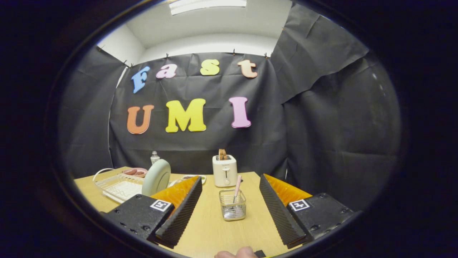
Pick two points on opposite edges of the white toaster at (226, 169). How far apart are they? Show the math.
True size ≈ 11.8 cm
Edges: (213, 171), (237, 169)
Size in the image = √((237 - 213)² + (171 - 169)²) = 24 px
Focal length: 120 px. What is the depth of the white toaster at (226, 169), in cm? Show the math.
Distance = focal length · true size / size in the image = 120 · 11.8 / 24 = 59.0 cm
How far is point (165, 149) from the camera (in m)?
0.840
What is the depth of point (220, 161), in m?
0.547
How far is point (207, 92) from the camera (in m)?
0.947
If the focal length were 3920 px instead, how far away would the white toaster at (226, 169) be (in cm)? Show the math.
Distance = focal length · true size / size in the image = 3920 · 11.8 / 24 = 1927.3 cm
